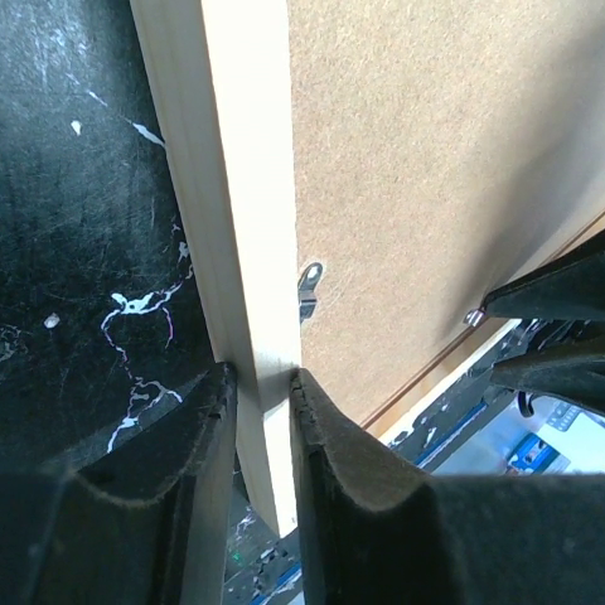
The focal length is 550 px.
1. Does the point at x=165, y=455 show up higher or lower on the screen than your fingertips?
lower
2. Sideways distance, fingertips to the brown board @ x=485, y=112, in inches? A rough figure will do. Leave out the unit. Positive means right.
3
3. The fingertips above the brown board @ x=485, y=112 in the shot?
no
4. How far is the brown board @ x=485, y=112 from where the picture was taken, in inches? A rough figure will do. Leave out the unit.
6
